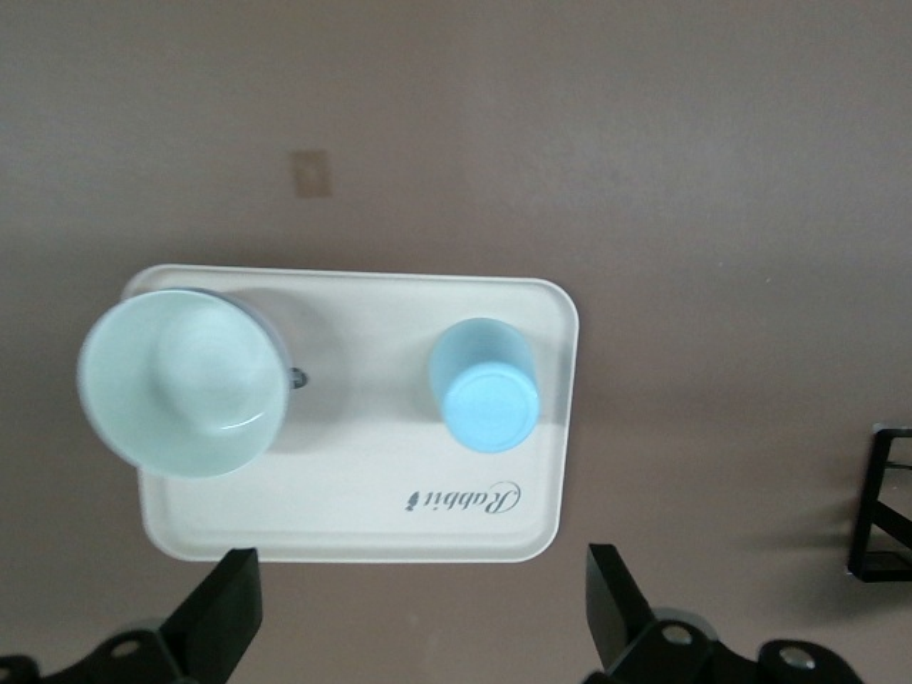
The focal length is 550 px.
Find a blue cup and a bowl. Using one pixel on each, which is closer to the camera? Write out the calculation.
Blue cup: pixel (486, 389), depth ≈ 30.4 cm
Bowl: pixel (184, 379), depth ≈ 37.1 cm
Compare the depths: 30.4 < 37.1
Closer: blue cup
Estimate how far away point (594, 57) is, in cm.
35.4
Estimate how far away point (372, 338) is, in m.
0.387
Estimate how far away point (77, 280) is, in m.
0.367
